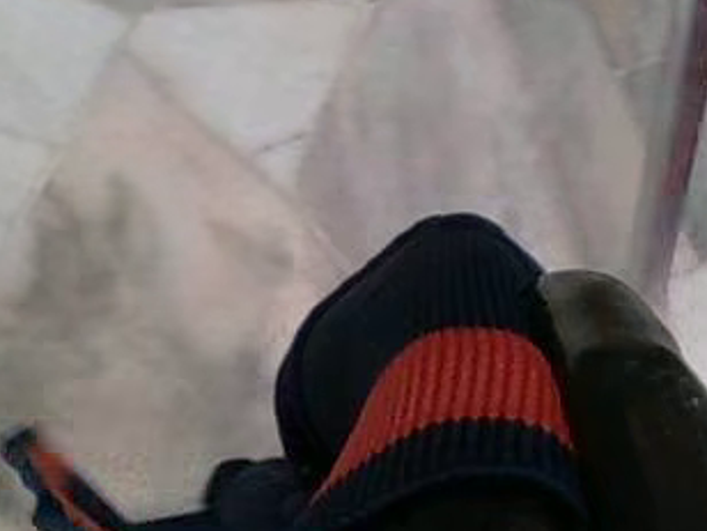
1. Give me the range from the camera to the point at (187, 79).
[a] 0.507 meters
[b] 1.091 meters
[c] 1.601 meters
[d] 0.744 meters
d
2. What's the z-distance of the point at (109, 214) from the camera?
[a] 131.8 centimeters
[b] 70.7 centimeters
b
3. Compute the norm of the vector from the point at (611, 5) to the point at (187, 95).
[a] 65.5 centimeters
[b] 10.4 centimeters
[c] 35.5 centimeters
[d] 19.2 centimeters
c
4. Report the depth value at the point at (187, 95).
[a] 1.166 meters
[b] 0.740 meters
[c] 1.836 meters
b
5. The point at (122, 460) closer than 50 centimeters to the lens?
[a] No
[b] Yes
a
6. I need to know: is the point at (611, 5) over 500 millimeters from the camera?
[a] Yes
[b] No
a
